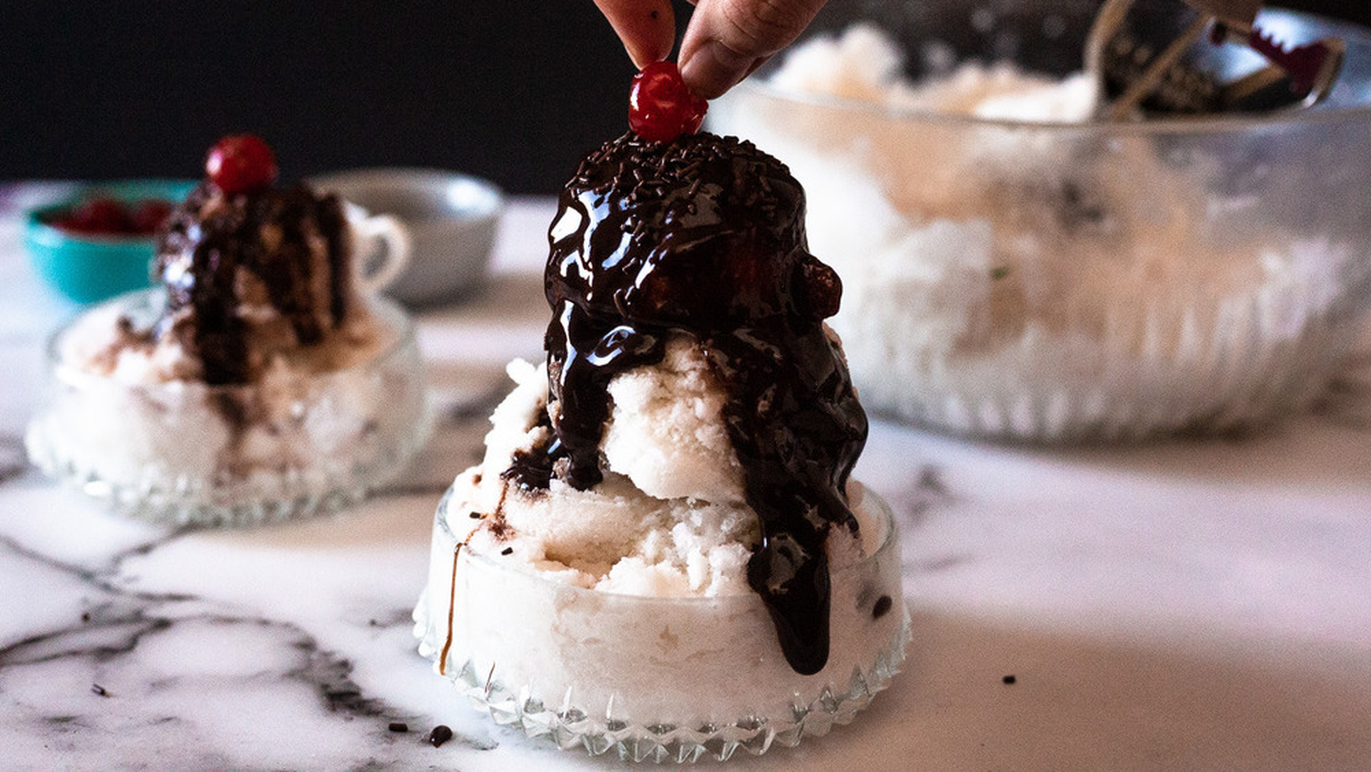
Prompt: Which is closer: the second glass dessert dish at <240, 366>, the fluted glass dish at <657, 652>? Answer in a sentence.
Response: The fluted glass dish is nearer.

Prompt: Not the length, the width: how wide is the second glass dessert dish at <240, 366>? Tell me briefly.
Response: Around 11.3 cm, I'd say.

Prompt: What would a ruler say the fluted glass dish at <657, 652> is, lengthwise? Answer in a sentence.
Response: I make the fluted glass dish at <657, 652> about 10.4 cm.

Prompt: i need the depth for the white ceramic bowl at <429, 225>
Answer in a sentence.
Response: The depth is 71.6 cm.

